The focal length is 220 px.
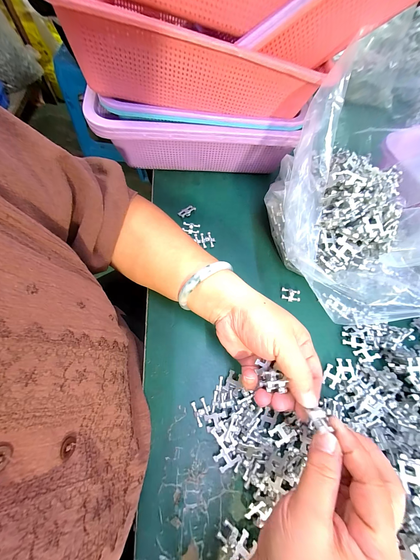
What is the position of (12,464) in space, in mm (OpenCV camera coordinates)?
(-112, 105, 123)

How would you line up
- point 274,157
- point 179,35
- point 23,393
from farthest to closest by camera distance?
point 274,157 → point 179,35 → point 23,393

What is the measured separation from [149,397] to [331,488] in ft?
0.563

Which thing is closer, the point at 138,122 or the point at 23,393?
the point at 23,393

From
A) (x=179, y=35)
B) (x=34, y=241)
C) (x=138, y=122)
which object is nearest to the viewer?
(x=34, y=241)

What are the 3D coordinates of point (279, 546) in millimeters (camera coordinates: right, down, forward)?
(43, 163, 133)

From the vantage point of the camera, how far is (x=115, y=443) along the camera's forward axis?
176 millimetres

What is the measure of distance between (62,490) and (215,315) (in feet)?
0.508

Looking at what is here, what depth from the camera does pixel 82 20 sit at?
7.04 inches

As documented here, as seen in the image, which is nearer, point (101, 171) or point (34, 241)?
point (34, 241)

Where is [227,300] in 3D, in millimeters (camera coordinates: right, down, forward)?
(16, 19, 198)

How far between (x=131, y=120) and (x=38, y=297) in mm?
236

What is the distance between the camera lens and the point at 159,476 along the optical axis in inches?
8.25

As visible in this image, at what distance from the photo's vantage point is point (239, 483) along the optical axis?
0.213m

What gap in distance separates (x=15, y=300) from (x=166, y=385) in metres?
0.166

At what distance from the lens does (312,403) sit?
0.554ft

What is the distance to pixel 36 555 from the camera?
0.114 m

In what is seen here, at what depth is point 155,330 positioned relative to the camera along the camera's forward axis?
26.1 cm

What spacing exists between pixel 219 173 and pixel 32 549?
1.364ft

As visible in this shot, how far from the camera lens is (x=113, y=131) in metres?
0.259

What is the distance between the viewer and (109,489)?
164 mm

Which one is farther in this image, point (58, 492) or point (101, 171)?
point (101, 171)

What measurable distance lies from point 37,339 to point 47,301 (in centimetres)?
2.4
